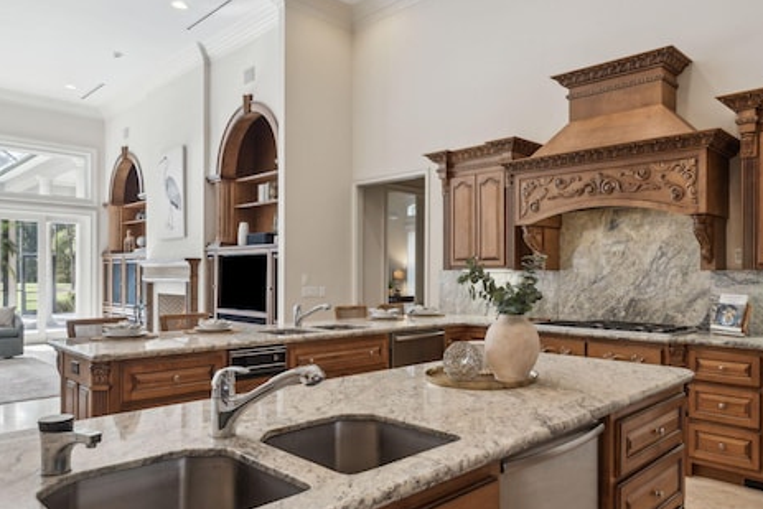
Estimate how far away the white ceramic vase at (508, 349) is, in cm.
208.0
